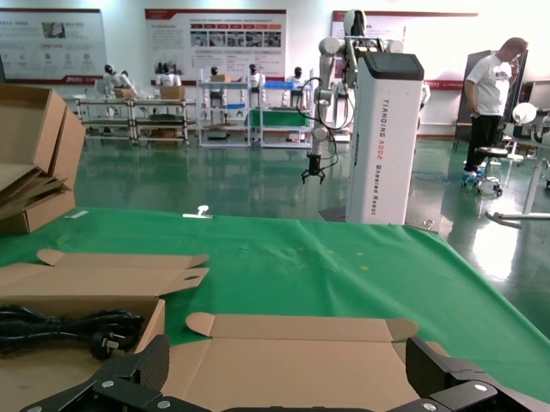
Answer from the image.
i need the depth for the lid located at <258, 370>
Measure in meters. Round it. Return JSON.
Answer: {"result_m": 0.38}
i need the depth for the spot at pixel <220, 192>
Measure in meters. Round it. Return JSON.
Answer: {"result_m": 3.46}
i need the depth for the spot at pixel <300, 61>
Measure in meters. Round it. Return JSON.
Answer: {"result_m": 5.70}
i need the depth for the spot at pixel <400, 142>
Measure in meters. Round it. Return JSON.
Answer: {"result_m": 1.57}
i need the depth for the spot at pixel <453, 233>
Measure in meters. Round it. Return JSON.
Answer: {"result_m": 2.57}
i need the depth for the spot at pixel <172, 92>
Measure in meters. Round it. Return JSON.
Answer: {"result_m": 5.39}
